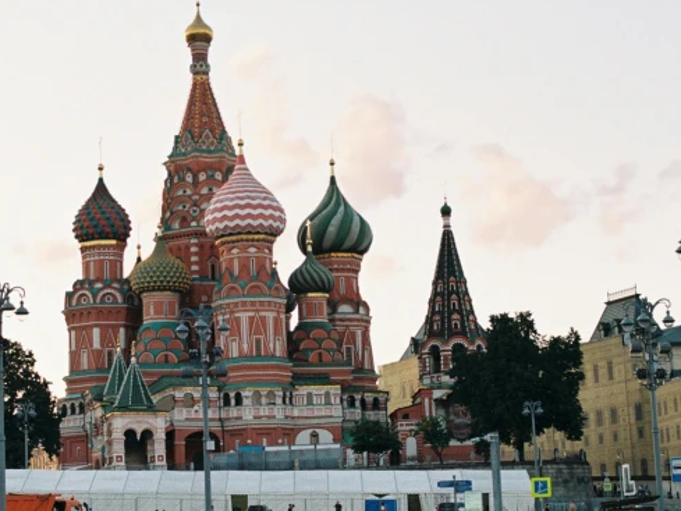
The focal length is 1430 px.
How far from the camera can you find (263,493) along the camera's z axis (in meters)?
60.3

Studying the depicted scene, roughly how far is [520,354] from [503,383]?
6.78ft

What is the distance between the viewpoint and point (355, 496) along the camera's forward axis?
5966 cm

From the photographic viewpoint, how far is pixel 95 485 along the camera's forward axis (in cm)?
6074

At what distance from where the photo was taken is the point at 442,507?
5631cm

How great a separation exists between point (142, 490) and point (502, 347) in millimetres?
24904

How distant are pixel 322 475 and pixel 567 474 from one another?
2200 centimetres

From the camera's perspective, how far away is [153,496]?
6030cm

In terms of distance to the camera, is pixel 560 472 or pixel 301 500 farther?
pixel 560 472

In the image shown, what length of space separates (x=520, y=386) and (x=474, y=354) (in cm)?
495

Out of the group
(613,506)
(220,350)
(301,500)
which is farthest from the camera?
(301,500)

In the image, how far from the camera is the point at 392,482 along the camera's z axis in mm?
61102

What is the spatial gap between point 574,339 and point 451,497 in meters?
22.3

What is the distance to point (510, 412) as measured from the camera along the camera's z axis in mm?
75996

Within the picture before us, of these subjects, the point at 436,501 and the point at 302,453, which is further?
the point at 302,453

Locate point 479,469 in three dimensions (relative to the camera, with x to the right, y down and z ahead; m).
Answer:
(6.78, 10.45, 70.57)

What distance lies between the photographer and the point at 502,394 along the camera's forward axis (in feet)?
252

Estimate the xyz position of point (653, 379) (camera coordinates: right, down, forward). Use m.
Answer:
(7.46, 2.95, 34.63)

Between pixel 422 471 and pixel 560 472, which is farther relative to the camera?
pixel 560 472

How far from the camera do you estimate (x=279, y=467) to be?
74439 mm

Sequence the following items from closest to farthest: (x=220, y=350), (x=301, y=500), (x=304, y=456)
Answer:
(x=220, y=350), (x=301, y=500), (x=304, y=456)

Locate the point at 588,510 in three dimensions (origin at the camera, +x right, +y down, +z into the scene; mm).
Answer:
(11506, 11842, 67576)

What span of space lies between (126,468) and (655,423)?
153ft
